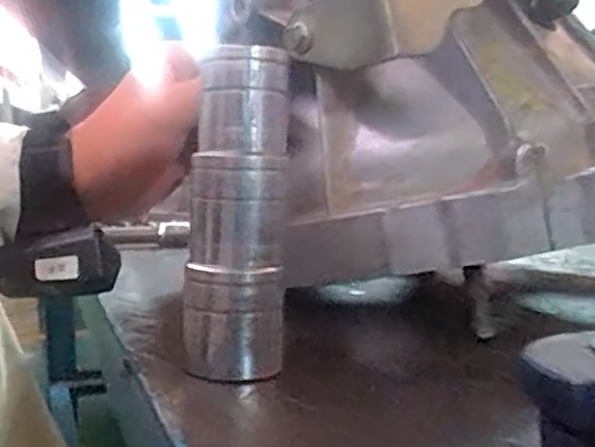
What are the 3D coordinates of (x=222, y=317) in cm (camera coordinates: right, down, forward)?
(-2.9, 3.6, 27.7)

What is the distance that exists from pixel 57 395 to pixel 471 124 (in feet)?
1.145

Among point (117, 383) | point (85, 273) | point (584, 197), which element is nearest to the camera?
point (584, 197)

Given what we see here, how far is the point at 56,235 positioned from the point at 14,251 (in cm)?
2.5

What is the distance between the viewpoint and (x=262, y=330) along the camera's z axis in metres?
0.291

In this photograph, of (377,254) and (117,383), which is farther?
(117,383)

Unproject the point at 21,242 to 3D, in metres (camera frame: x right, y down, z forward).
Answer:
(-0.148, 0.010, 0.379)

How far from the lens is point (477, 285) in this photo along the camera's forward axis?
34.2 cm

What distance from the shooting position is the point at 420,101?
0.376 metres

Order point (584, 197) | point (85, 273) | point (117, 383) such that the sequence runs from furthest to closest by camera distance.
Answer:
point (117, 383) > point (85, 273) > point (584, 197)

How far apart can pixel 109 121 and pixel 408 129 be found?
0.160 meters

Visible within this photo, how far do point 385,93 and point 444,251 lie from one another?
0.306 feet

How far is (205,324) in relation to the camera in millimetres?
278

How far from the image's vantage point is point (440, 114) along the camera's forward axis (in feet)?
1.216

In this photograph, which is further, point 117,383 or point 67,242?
point 117,383

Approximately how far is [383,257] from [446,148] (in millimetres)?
63

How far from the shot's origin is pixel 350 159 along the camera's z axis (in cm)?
37.9

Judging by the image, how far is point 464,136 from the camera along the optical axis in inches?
14.28

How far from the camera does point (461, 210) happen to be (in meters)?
0.341

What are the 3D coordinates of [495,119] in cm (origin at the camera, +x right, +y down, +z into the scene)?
(9.8, -5.1, 36.0)

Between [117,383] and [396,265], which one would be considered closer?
[396,265]

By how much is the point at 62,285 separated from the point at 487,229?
22.1 centimetres

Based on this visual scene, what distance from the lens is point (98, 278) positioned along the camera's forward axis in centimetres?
38.0
